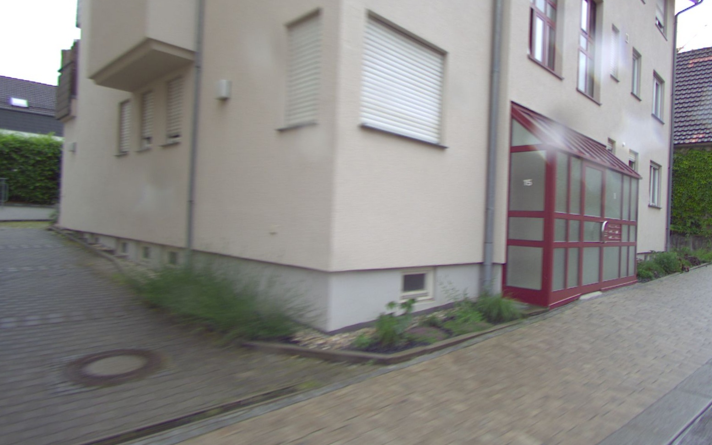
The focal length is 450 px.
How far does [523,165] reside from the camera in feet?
21.8

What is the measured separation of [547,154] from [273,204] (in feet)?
12.7

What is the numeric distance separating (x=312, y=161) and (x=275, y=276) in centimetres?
147

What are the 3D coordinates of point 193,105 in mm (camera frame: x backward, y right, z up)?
(-7006, -2464, 1710)

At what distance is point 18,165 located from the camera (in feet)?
60.1

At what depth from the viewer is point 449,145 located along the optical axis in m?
6.10

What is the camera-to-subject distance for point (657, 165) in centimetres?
1468

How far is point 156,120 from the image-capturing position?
8.32 m

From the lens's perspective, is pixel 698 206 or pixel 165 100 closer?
pixel 165 100

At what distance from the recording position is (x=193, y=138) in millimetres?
6990

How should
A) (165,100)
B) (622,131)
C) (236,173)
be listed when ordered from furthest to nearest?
(622,131) > (165,100) > (236,173)

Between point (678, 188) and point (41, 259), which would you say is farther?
point (678, 188)

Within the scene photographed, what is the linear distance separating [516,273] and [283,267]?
11.5ft

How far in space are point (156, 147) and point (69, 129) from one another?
6620 millimetres

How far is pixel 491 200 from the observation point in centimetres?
669

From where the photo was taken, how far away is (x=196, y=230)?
7015 mm

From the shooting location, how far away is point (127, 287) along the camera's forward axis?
586 centimetres

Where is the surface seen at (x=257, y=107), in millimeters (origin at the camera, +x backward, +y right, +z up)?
(-5854, -1257, 1415)

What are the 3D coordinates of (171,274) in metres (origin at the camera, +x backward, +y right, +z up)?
(-5.90, -2.34, -0.63)

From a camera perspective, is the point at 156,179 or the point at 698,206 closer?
the point at 156,179

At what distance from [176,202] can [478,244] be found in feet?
16.0

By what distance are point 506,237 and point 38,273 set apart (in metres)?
7.30

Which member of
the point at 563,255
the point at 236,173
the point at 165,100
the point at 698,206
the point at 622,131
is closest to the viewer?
the point at 236,173
